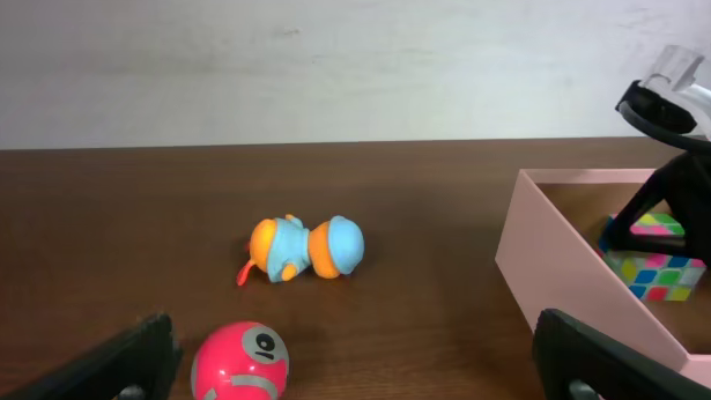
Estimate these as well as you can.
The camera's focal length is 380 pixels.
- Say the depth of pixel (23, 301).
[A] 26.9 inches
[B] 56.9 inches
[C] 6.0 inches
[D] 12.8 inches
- [D]
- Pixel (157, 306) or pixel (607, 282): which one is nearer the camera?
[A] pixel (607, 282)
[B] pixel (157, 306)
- [A]
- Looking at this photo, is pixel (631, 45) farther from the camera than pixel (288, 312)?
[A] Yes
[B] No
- [A]
